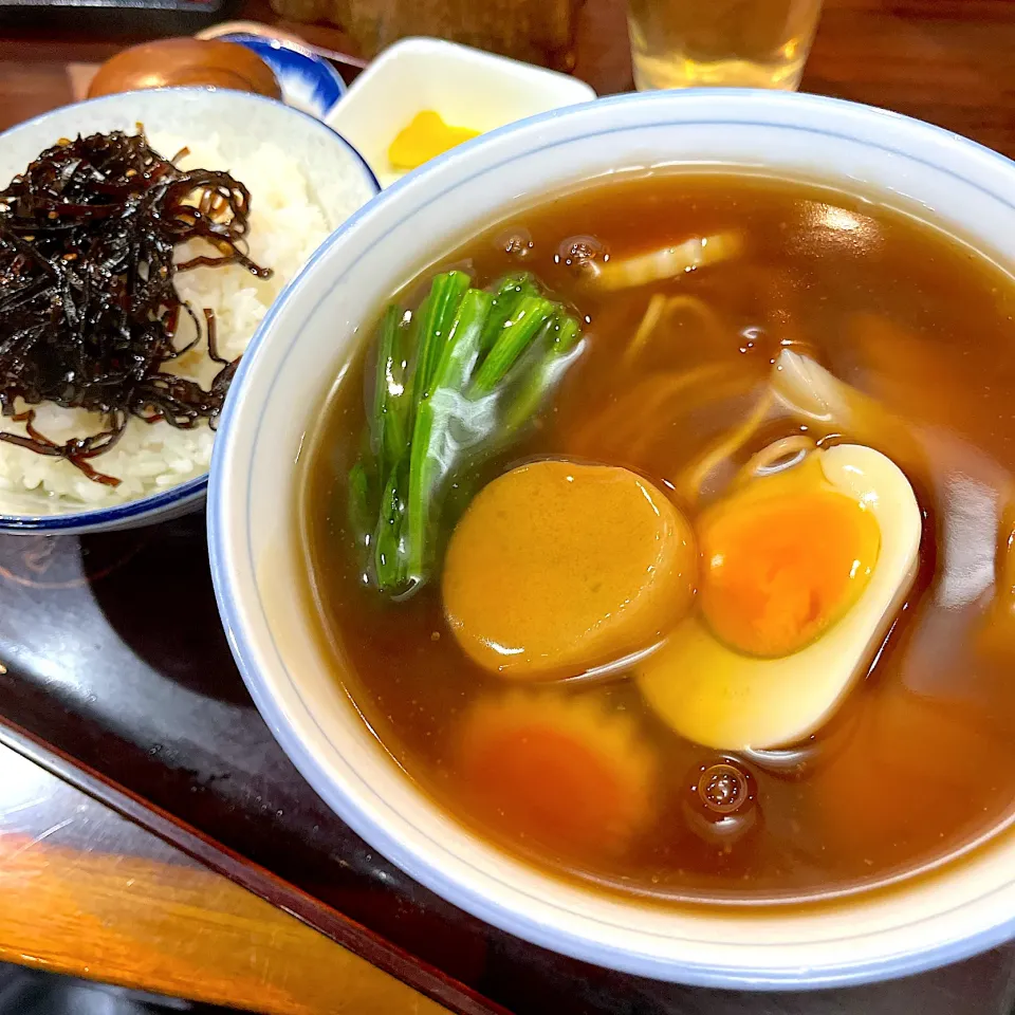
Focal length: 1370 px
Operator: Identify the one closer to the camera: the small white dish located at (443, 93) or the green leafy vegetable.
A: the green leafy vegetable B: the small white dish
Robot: A
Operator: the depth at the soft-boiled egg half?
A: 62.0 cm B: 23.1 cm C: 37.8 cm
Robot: B
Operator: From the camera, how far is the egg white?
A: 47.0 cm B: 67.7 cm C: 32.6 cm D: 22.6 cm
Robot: D
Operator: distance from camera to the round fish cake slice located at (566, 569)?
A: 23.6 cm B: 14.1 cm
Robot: A
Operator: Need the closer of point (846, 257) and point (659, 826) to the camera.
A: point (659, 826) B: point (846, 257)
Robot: A
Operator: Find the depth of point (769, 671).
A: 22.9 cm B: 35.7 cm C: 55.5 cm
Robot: A
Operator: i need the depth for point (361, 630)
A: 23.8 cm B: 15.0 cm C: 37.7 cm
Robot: A
